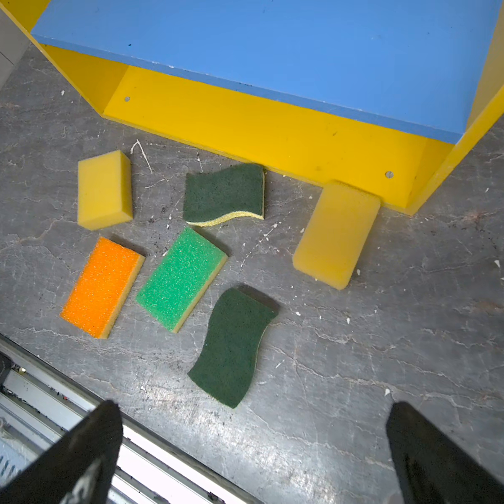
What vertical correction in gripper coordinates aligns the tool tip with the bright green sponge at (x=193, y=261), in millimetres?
Down 88 millimetres.
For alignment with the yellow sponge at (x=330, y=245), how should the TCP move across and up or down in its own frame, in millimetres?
Right 91 millimetres; down 58 millimetres.
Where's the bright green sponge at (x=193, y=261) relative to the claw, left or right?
Left.
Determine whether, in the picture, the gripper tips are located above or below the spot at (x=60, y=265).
Below.
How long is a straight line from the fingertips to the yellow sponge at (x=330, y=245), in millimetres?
263 millimetres.
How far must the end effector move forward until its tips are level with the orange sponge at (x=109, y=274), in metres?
0.270 metres.
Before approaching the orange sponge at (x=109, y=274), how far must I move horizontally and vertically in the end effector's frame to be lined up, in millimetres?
Left 195 millimetres; down 110 millimetres.
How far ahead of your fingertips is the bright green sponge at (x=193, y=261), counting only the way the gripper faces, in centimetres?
26.1 centimetres.
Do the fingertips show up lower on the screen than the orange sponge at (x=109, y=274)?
Yes.
